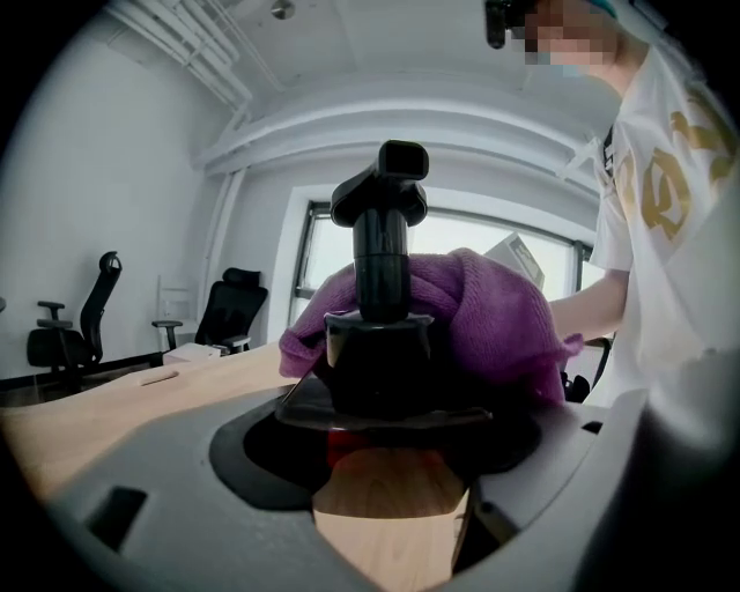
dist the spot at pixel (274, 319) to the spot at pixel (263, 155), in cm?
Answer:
Best guess: 137.5 centimeters.
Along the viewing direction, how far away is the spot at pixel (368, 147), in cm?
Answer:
The camera is 103.7 centimeters from the spot at pixel (368, 147).
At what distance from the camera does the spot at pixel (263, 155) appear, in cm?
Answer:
It's about 103.2 centimeters away.
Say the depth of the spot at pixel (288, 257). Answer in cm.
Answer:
141.7 centimeters.
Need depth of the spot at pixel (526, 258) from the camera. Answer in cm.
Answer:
Roughly 14.9 centimeters from the viewpoint.
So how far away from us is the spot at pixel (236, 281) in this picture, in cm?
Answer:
I'd estimate 120.7 centimeters.
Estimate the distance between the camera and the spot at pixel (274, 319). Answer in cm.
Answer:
The camera is 136.3 centimeters from the spot at pixel (274, 319).
